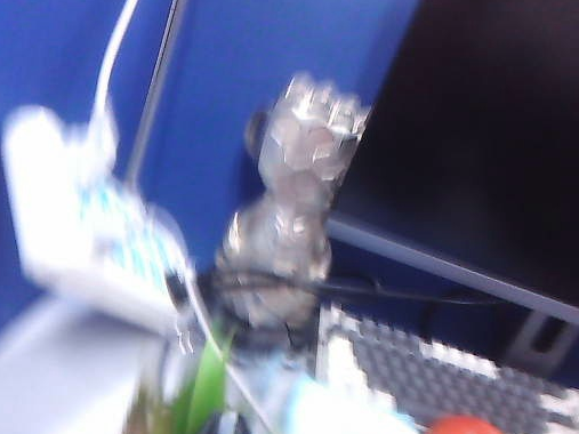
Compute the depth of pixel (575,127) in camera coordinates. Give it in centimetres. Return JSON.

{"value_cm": 43.1}

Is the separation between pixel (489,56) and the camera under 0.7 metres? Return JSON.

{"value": true}

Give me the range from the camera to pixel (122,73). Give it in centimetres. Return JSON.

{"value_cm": 50.2}

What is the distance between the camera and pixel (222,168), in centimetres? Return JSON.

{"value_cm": 62.4}

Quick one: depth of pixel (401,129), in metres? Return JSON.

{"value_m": 0.439}

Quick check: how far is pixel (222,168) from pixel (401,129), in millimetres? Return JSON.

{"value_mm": 256}

